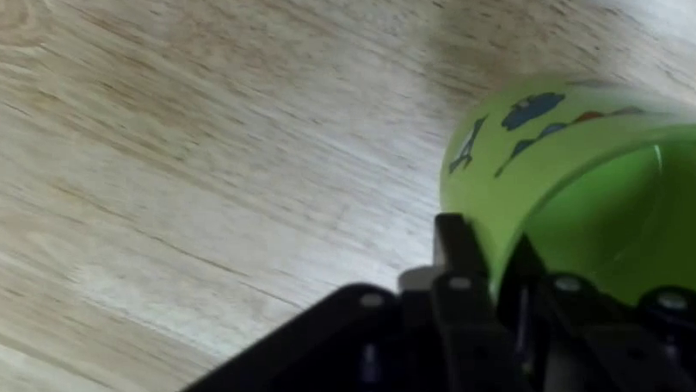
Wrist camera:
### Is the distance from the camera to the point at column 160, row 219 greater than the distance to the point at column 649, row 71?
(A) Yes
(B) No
(A)

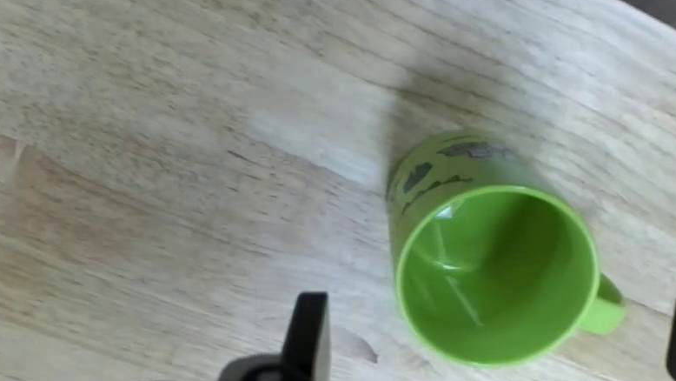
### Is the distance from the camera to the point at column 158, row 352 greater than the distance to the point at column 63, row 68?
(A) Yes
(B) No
(A)

